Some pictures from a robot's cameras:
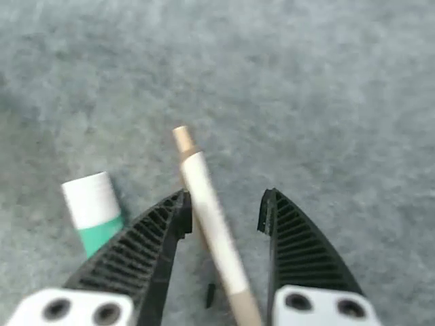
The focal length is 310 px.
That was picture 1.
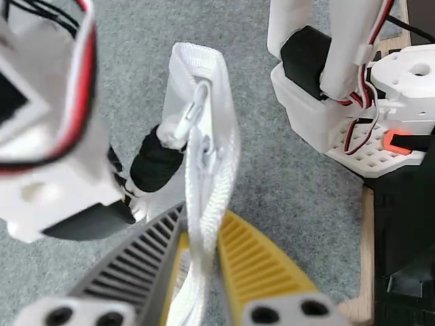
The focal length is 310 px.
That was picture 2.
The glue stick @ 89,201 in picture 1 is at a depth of 14 centimeters.
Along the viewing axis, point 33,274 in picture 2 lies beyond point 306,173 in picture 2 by 8 centimeters.
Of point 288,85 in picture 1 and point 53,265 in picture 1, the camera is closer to point 288,85 in picture 1.
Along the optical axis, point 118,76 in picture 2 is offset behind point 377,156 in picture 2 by 18 centimeters.
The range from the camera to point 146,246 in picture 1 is 10 centimeters.
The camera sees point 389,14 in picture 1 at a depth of 12 centimeters.
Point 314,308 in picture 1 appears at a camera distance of 7 centimeters.
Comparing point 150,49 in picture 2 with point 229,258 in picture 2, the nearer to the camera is point 229,258 in picture 2.
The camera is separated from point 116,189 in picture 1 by 15 centimeters.
